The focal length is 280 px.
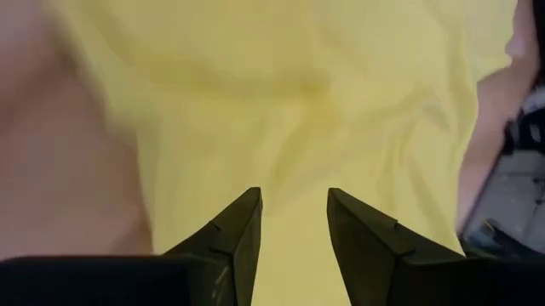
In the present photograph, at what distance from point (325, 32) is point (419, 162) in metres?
0.181

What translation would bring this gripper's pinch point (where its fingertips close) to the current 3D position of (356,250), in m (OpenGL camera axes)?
(0.014, -0.008, 0.030)

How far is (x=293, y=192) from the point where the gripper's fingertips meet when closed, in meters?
0.099

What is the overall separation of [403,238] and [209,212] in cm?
12.8

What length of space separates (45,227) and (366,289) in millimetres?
140

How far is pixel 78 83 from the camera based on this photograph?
0.129 m

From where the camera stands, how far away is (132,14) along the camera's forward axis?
139 mm

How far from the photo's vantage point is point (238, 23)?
17.2 centimetres

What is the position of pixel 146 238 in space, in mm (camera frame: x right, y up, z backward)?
(-71, -46, -151)

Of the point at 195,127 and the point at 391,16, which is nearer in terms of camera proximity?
the point at 195,127

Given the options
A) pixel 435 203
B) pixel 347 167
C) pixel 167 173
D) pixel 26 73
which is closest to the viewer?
pixel 26 73

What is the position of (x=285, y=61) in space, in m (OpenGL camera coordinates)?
(0.008, 0.067, -0.195)

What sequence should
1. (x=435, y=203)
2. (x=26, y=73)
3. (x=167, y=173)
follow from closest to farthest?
(x=26, y=73)
(x=167, y=173)
(x=435, y=203)

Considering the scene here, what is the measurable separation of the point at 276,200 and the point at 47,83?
14.4cm

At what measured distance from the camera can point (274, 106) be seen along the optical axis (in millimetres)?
193

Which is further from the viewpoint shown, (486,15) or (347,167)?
(486,15)

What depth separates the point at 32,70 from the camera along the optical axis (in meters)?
0.119

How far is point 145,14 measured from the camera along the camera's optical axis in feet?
0.467

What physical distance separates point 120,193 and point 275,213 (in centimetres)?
10.2

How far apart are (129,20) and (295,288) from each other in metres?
0.210

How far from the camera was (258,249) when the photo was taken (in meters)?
0.093

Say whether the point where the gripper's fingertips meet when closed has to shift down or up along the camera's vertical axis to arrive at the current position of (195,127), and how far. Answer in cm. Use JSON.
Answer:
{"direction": "up", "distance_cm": 3.5}

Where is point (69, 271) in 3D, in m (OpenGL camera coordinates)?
(-0.026, -0.015, -0.035)

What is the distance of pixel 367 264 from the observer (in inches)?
2.89

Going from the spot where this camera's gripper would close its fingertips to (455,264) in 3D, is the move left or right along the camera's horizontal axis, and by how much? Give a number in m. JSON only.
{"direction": "right", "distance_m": 0.019}

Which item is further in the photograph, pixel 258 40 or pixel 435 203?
pixel 435 203

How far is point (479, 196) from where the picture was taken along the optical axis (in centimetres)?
40.5
